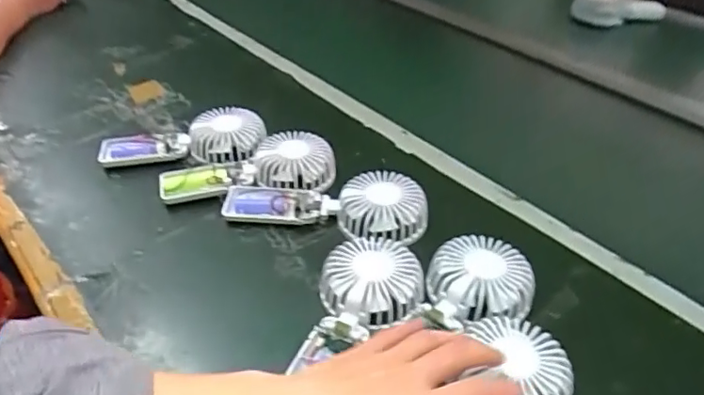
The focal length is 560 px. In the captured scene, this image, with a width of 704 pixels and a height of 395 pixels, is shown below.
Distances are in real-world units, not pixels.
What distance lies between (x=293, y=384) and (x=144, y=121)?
0.465 meters

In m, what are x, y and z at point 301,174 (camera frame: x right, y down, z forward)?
(-0.054, -0.025, 0.597)

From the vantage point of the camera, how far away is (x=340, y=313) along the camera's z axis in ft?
1.491

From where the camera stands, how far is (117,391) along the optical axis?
0.292 m

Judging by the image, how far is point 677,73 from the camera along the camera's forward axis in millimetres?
1154

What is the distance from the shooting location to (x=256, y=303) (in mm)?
505

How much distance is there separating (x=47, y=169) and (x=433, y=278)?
0.464 meters

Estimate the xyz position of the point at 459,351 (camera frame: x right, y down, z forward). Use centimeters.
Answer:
(7.0, 10.0, 36.3)

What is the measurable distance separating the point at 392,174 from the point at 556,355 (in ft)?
0.779

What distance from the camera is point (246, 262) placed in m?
0.518

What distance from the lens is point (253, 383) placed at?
316 mm

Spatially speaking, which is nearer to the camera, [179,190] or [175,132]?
[179,190]

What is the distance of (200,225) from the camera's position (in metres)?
0.554

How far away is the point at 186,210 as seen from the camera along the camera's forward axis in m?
0.570

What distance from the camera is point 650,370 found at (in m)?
0.439

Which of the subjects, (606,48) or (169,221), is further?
(606,48)

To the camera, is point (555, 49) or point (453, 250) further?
point (555, 49)

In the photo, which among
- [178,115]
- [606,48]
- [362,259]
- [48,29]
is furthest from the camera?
[606,48]

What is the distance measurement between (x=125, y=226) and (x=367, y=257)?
0.835 ft

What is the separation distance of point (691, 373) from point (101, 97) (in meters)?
0.706

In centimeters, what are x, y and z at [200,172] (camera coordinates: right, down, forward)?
(-16.1, -2.7, 59.5)

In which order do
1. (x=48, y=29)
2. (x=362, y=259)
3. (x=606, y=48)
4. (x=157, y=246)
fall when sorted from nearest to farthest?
(x=362, y=259)
(x=157, y=246)
(x=48, y=29)
(x=606, y=48)

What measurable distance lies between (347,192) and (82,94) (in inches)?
16.67
